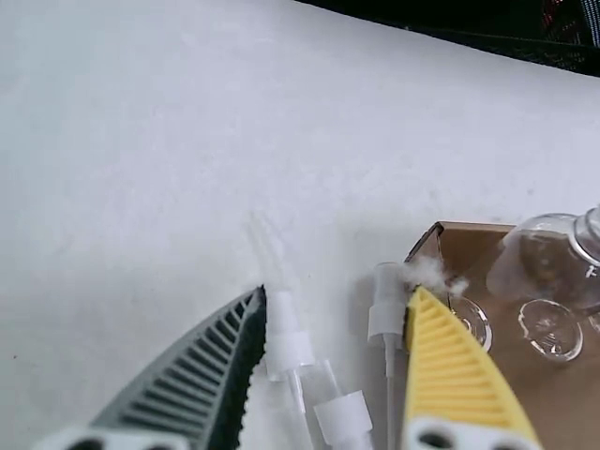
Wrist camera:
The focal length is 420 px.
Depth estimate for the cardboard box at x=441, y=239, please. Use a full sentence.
Measured from the camera, the cardboard box at x=441, y=239 is 19.5 cm away.
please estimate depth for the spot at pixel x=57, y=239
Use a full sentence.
The distance between the lens and the spot at pixel x=57, y=239 is 21.4 cm.
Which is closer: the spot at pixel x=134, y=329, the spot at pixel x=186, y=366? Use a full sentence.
Out of the spot at pixel x=134, y=329 and the spot at pixel x=186, y=366, closest to the camera is the spot at pixel x=186, y=366.
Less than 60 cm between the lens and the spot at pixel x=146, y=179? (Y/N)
Y
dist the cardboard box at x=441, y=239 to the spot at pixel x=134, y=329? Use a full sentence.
The spot at pixel x=134, y=329 lies at a distance from the cardboard box at x=441, y=239 of about 14.8 cm.
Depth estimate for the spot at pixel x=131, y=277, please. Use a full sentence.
The distance between the lens and the spot at pixel x=131, y=277 is 21.0 cm.
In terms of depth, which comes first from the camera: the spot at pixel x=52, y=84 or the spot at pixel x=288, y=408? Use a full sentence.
Between the spot at pixel x=52, y=84 and the spot at pixel x=288, y=408, the one that comes first in depth is the spot at pixel x=288, y=408.
